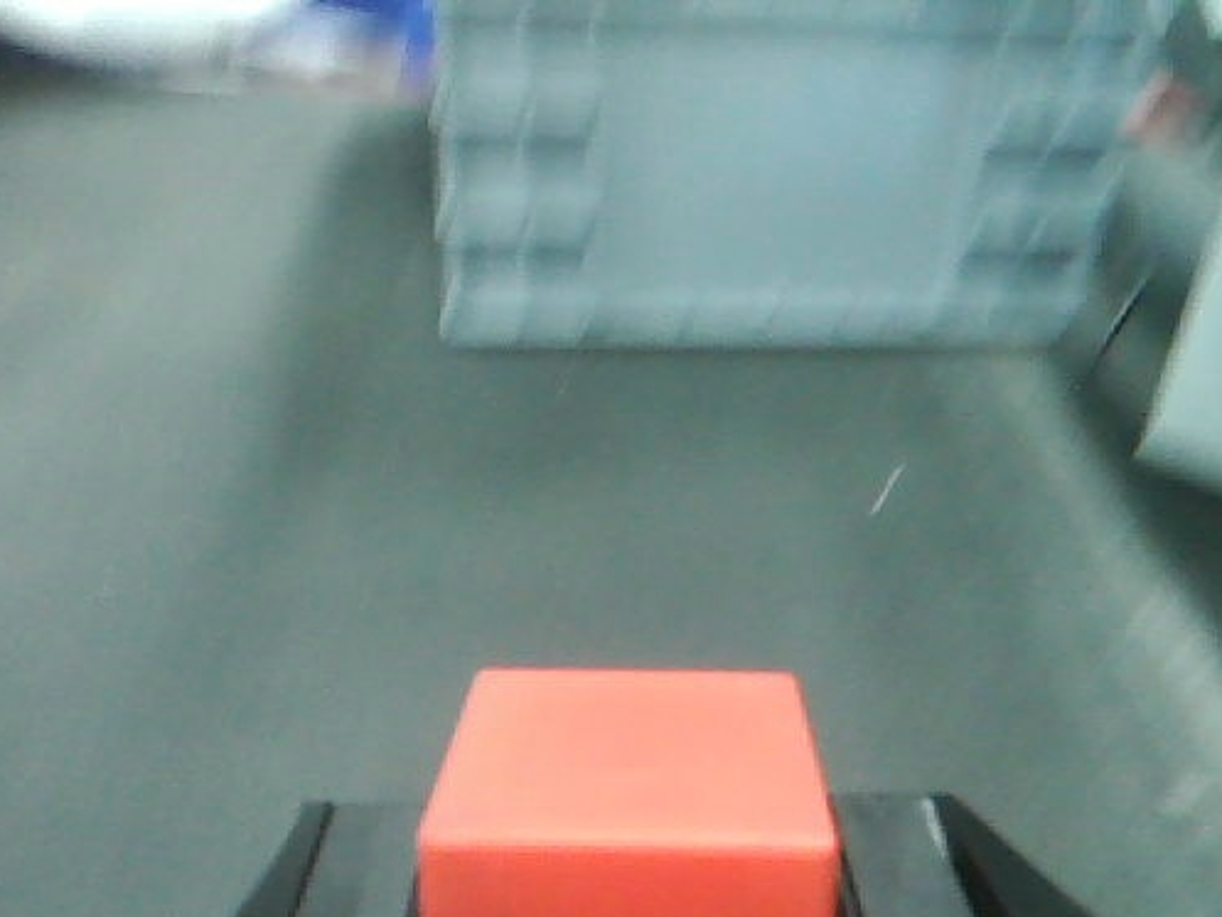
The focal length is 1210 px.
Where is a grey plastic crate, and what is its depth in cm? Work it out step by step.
Location: (694, 173)
Opposite edges: (438, 173), (1115, 173)
Size in pixels = 1115 - 438 = 677 px
Real size ≈ 38.4 cm
Distance = focal length * real size / size in pixels = 1210 * 38.4 / 677 = 68.6 cm
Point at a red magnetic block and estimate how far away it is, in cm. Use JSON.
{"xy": [628, 842], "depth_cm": 9.4}
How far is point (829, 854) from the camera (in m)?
0.097
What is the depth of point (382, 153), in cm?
97.9
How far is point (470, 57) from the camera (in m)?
0.643
